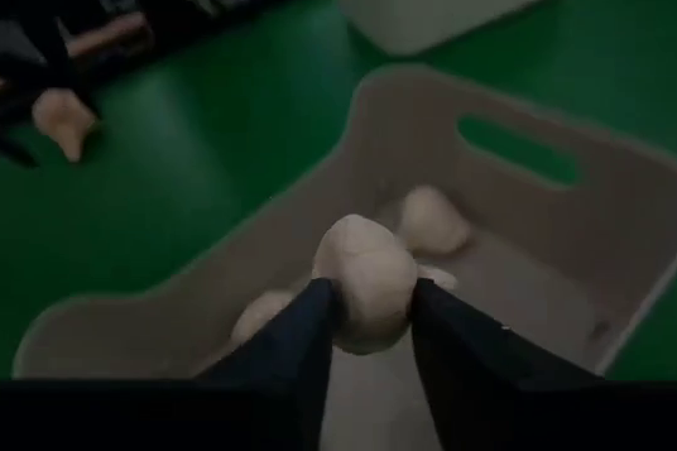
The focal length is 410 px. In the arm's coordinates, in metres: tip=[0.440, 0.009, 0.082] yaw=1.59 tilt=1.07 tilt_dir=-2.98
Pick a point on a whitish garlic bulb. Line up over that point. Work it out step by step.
Whitish garlic bulb: pixel (364, 293)
Going straight down, the gripper lands at: (375, 295)
Gap right in the image ≈ -0.001 m
Gap up in the image ≈ -0.007 m
Image right, in the arm's axes = (cos(yaw), sin(yaw)) = (cos(1.59), sin(1.59)) = (-0.019, 1.000)
Image up, in the arm's axes = (-sin(yaw), cos(yaw)) = (-1.000, -0.019)
Move = gap right * image right + gap up * image up = -0.001 * (-0.019, 1.000) + (-0.007) * (-1.000, -0.019) = (0.007, -0.001) m
New position = tip + move = (0.440, 0.009) + (0.007, -0.001) = (0.447, 0.008) m
Distance to move = sqrt(0.007^2 + (-0.001)^2) = 0.007 m
Already lined up (within 0.02 m)? 0.007 < 0.02, so yes
